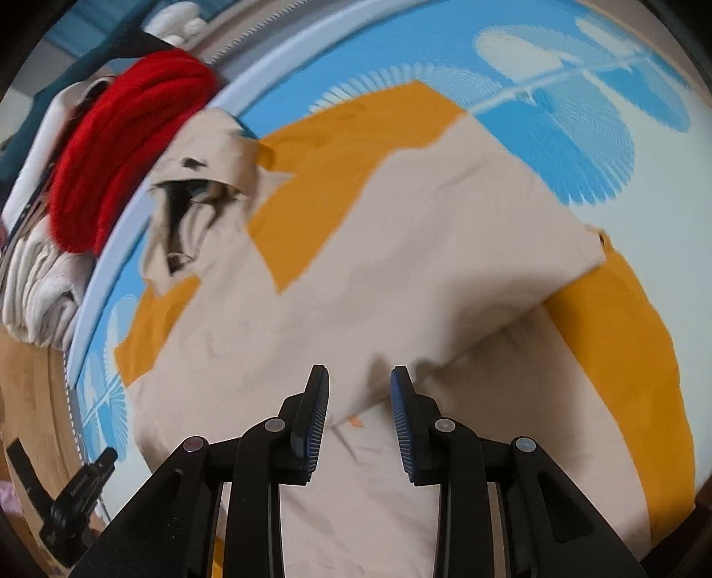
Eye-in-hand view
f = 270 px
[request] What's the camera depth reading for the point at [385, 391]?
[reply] Around 188 mm.
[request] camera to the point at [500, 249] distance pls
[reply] Around 167 mm.
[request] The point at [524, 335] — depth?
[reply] Around 163 mm.
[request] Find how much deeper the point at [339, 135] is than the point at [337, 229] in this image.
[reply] Around 46 mm.
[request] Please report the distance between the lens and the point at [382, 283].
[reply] Around 195 mm.
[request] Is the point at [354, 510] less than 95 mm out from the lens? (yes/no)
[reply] No.
